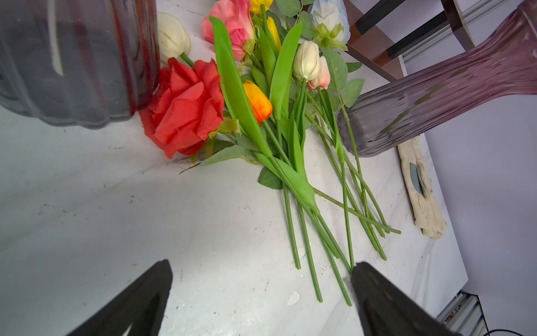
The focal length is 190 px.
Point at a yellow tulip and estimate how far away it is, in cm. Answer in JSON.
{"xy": [260, 103], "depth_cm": 19.3}
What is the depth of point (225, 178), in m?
0.20
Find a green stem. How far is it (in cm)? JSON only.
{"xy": [301, 212], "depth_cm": 23.2}
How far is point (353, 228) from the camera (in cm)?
29.2
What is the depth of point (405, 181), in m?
0.43
